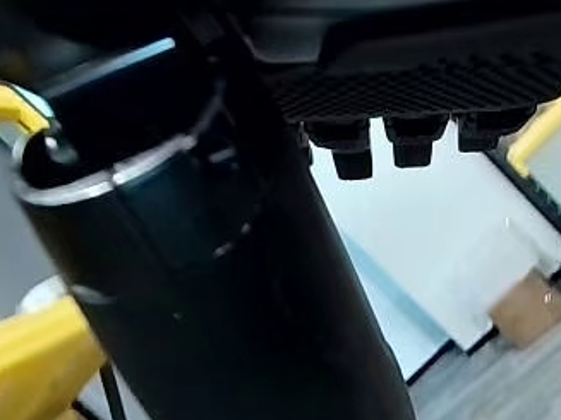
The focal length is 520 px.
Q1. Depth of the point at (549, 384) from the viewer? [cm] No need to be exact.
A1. 147 cm

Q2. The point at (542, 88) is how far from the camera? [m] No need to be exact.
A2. 0.06 m

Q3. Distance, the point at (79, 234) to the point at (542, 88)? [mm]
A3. 56 mm

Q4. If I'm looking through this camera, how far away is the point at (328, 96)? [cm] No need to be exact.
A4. 7 cm

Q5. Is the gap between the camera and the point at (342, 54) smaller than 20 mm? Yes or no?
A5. No

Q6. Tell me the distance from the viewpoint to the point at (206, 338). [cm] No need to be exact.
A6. 5 cm

